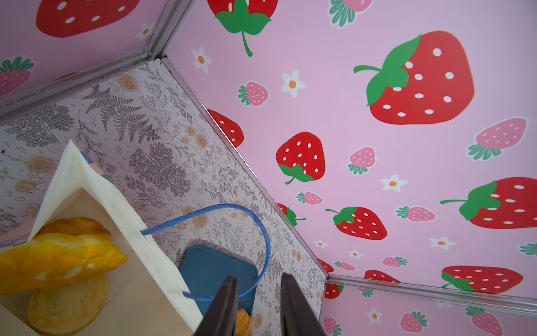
How far in front of the tool tip does the pale round bun seen at <66, 307> sit along the approach axis, ignoring sideways offset in cm? Use a full sentence.
Depth-wise, along the approach, the pale round bun seen at <66, 307> lies in front of the fingers by 9.8 centimeters.
Am I supposed to move up or down in my camera frame to point at the pale round bun seen at <66, 307>? Use a full sentence.
To be aimed dead at the pale round bun seen at <66, 307>, I should move in my camera view down.
Is the pale round bun seen at <66, 307> right of the gripper or left of it? Use a full sentence.
Horizontally, the pale round bun seen at <66, 307> is offset from the gripper to the left.
